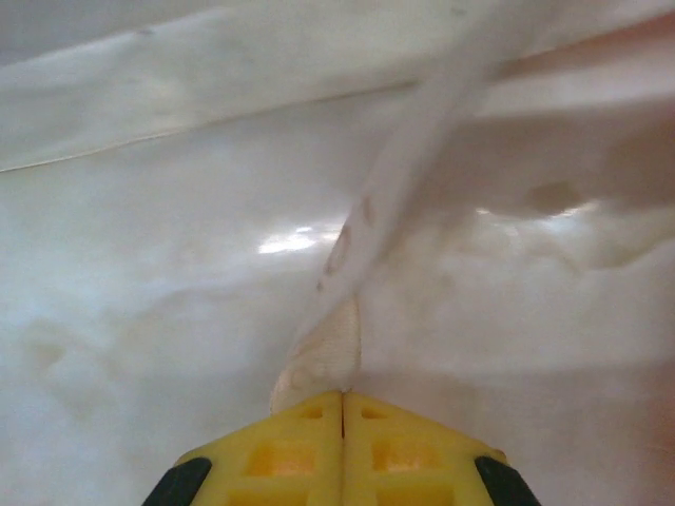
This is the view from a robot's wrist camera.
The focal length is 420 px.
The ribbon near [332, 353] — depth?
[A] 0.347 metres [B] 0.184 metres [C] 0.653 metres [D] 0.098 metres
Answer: D
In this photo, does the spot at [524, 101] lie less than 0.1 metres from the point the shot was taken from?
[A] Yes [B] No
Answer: A
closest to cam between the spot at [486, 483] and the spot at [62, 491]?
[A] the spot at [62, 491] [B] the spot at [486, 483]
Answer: B
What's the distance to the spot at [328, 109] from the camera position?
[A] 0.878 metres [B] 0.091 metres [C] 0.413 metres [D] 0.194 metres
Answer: B
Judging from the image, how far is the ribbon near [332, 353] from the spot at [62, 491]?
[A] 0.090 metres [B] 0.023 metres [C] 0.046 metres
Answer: A
